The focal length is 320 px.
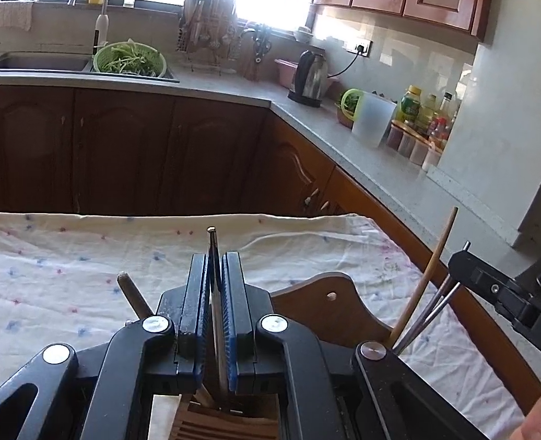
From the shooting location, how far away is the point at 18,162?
2.878ft

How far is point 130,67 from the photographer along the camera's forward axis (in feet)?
3.512

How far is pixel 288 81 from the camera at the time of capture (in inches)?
56.29

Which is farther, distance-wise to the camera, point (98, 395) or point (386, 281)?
point (386, 281)

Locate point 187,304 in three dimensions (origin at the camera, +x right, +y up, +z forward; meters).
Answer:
(-0.023, -0.025, 0.090)

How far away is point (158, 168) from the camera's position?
3.767 ft

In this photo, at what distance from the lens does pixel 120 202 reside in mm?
1163

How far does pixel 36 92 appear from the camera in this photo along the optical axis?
78.0 centimetres

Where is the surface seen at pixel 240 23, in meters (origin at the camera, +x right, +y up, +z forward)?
(-0.109, 0.902, 1.289)

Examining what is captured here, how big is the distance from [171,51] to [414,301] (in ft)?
4.916

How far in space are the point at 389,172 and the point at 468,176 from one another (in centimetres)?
26.0

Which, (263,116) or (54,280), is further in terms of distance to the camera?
(263,116)

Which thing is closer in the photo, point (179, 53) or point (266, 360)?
point (266, 360)

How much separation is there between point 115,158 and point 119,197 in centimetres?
16.9

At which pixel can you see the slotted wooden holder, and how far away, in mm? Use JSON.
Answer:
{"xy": [227, 431], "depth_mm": 172}

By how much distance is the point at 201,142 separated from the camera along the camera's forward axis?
1158 mm

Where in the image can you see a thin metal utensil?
(212,251)

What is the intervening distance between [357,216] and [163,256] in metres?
0.393

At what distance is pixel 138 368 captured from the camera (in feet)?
0.203
